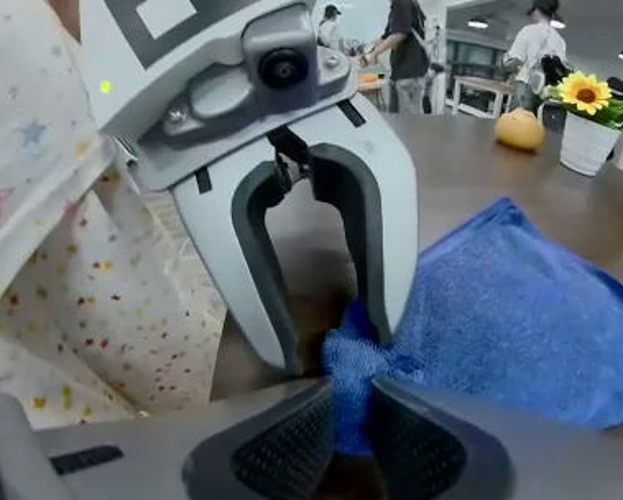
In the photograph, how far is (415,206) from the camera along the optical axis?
0.109m

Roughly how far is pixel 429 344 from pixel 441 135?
455 millimetres

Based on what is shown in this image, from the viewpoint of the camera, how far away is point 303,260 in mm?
194

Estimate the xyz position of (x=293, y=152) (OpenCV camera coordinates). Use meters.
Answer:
(-0.010, -0.050, 0.125)

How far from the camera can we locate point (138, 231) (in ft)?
0.551

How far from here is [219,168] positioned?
4.65 inches

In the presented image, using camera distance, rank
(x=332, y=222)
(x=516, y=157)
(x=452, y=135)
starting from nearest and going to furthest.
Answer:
1. (x=332, y=222)
2. (x=516, y=157)
3. (x=452, y=135)

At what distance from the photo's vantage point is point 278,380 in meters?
0.124

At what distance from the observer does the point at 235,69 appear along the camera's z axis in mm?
106

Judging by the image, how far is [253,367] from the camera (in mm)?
132

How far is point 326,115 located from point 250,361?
13.7 centimetres

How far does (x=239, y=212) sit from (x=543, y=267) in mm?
203

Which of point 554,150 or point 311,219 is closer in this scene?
point 311,219

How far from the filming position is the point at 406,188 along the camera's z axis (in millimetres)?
109

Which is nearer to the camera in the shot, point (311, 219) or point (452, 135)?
point (311, 219)

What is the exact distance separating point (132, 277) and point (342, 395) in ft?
0.500

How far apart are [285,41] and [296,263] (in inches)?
5.60

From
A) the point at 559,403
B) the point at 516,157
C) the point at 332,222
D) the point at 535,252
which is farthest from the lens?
the point at 516,157

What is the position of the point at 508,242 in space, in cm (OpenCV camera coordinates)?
(15.1, -0.7, 15.4)

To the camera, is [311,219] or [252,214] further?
[311,219]

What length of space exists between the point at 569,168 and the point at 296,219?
0.495 meters

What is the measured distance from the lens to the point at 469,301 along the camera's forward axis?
12.8cm

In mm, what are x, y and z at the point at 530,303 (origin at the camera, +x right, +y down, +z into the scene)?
(136, 34, 117)
